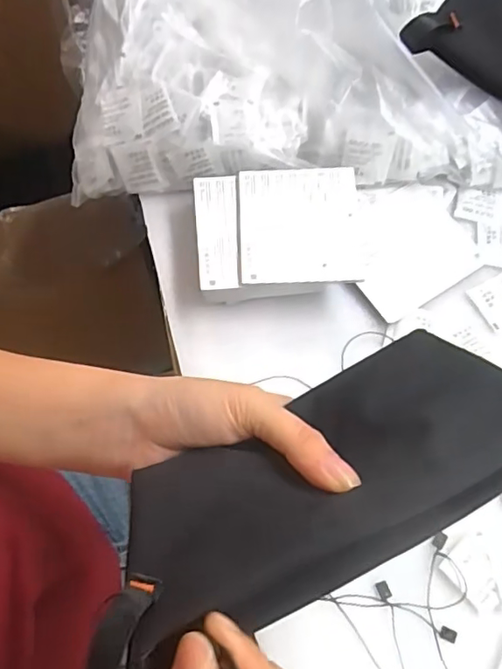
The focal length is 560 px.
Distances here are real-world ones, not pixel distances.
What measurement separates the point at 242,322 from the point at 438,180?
8.04 inches

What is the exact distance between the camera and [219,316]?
432 millimetres

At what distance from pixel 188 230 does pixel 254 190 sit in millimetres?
65

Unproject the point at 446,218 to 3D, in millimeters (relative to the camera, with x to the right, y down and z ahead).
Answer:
(162, -95, 465)

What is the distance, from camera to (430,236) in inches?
18.06

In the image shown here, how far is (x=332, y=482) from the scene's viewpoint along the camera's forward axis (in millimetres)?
221

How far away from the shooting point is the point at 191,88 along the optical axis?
0.44 m

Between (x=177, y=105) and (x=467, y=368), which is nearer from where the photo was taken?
(x=467, y=368)

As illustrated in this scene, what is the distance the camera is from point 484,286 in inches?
17.31

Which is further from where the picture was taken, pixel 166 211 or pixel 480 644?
pixel 166 211

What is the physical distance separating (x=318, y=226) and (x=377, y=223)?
64 millimetres

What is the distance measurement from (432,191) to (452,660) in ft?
1.14

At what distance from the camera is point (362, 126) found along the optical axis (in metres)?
0.44

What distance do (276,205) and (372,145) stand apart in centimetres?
9.2

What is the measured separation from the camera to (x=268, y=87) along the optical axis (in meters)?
0.45

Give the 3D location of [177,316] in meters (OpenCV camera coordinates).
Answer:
(-0.057, -0.014, 0.433)

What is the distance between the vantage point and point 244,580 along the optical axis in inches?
7.49

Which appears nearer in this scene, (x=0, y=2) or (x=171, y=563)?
(x=171, y=563)

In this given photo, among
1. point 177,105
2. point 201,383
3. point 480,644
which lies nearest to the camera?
point 201,383

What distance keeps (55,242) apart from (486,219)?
0.52m

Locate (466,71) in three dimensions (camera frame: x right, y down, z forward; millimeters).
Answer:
(181, -220, 474)

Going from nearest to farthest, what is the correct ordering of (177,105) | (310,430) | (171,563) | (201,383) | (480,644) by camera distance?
(171,563), (310,430), (201,383), (480,644), (177,105)

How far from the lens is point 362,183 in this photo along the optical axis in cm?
46.5
